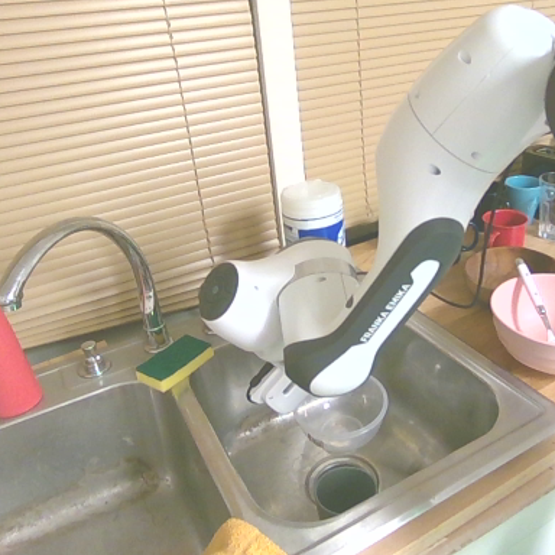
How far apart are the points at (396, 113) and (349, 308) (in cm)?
18.8
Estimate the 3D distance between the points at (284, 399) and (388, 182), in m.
0.41
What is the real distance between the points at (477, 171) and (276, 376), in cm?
42.0
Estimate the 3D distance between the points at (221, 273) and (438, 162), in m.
0.29
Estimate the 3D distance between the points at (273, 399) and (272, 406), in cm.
1.4
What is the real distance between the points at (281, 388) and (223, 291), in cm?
20.7
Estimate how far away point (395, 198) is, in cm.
49.7
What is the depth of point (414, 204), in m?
0.49
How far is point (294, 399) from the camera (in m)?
0.80
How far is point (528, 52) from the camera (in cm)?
41.4
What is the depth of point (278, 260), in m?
0.64
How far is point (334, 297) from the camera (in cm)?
60.6
